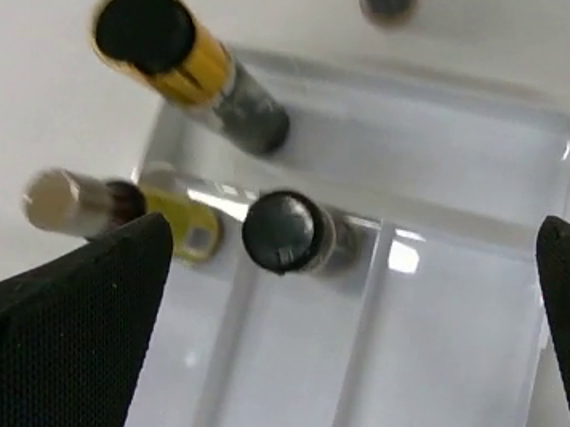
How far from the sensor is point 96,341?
0.121 meters

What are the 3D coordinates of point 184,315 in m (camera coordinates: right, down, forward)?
(-0.063, 0.066, 0.432)

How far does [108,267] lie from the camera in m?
0.124

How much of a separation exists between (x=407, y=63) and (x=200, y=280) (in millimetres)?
201

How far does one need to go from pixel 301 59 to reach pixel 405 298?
177 millimetres

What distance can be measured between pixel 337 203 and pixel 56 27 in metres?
0.265

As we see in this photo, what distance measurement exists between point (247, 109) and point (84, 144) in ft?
0.557

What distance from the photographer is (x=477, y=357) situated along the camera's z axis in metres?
0.375

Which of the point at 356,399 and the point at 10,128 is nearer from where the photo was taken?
the point at 356,399

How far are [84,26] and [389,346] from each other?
1.083 feet

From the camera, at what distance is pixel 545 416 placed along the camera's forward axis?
363 millimetres

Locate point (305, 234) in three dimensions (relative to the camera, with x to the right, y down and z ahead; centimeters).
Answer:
(1.0, 1.0, 30.7)

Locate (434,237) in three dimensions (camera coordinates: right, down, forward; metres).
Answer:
(0.095, 0.015, 0.393)

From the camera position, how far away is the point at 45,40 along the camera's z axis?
19.75 inches

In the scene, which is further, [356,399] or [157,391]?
[157,391]

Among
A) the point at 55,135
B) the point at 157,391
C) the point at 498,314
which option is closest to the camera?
the point at 498,314

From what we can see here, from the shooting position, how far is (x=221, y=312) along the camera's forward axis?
425 millimetres

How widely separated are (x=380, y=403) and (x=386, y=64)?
0.220 m

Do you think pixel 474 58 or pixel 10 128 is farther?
pixel 10 128

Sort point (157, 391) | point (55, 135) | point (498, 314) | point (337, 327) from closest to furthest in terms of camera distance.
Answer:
point (498, 314), point (337, 327), point (157, 391), point (55, 135)

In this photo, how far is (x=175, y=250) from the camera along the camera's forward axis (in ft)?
1.255

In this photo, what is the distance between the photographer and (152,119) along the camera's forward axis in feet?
1.527

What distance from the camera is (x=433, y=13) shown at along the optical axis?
16.38 inches
